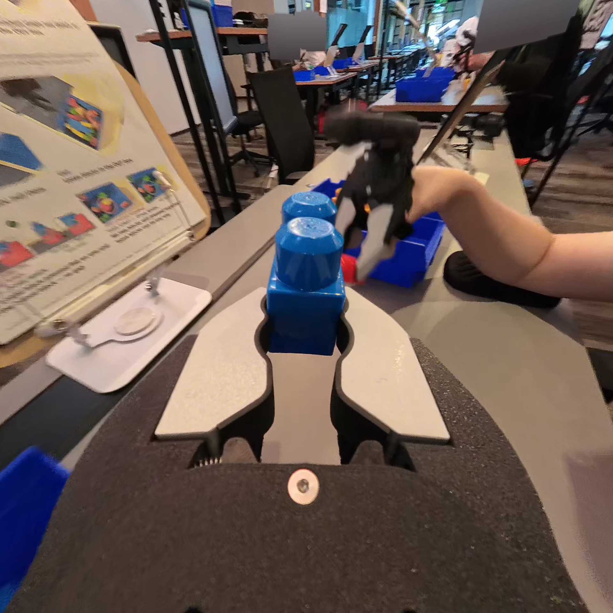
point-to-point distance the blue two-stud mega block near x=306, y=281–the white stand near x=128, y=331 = 44 cm.
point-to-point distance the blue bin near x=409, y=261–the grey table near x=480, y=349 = 17 cm.
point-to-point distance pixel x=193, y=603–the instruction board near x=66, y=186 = 38 cm.
